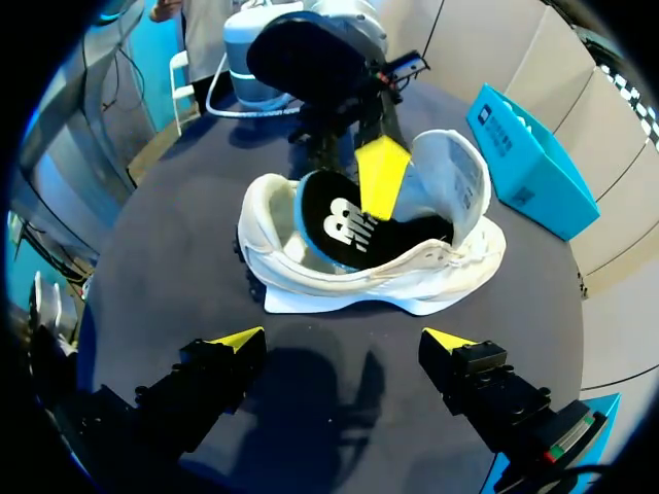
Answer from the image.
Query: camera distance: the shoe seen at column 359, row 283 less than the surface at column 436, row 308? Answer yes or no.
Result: yes
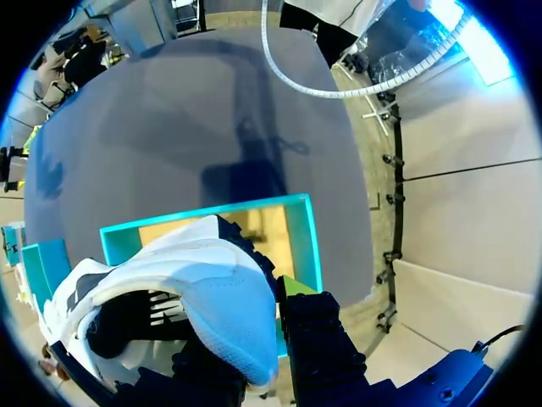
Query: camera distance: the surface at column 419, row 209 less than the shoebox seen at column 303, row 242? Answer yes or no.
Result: no
